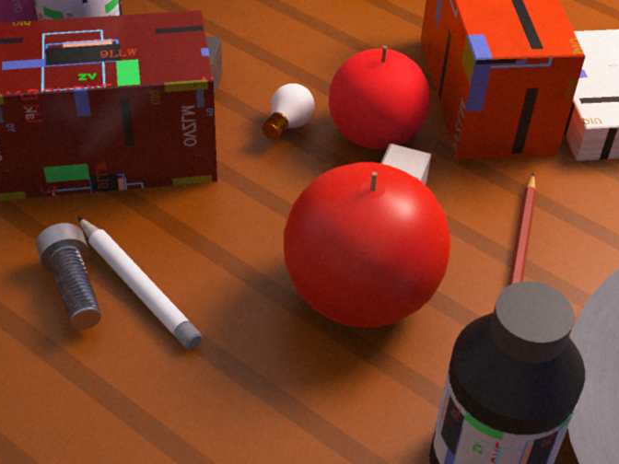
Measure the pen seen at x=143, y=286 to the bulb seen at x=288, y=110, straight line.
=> roughly 149 millimetres
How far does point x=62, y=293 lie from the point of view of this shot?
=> roughly 509 millimetres
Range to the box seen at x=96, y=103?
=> roughly 533 millimetres
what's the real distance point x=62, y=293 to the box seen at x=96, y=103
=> roughly 101 millimetres
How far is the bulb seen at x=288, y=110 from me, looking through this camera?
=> roughly 604 millimetres
